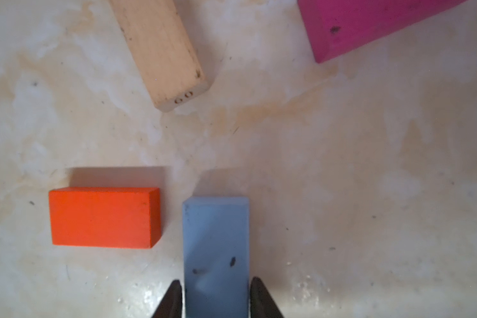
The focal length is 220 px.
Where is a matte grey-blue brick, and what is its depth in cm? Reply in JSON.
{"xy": [215, 236], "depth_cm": 9.0}
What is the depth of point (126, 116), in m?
0.107
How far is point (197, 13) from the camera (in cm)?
10.0
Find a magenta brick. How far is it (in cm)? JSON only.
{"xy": [367, 18], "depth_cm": 7.9}
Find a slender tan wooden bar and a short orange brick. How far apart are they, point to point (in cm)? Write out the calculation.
Slender tan wooden bar: at (159, 45), depth ≈ 8.9 cm
Short orange brick: at (104, 217), depth ≈ 10.0 cm
Gap in the image plane ≈ 7.4 cm
Depth gap = 10.0 - 8.9 = 1.1 cm
Total distance = √(gap in the image plane² + depth gap²) = √(7.4² + 1.1²) = 7.5 cm
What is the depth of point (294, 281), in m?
0.105
